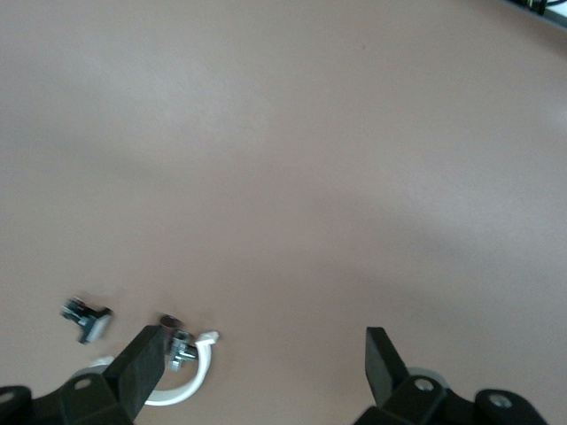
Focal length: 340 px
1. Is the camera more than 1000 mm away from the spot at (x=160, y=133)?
no
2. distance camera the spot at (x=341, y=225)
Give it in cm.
The depth is 49.4 cm.
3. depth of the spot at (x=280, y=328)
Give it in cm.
52.5 cm from the camera.
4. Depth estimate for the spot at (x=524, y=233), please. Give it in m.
I'd say 0.491 m.
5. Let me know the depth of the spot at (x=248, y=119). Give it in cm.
The depth is 47.0 cm.
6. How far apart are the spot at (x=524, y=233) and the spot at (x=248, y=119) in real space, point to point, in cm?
My estimate is 42.6 cm.
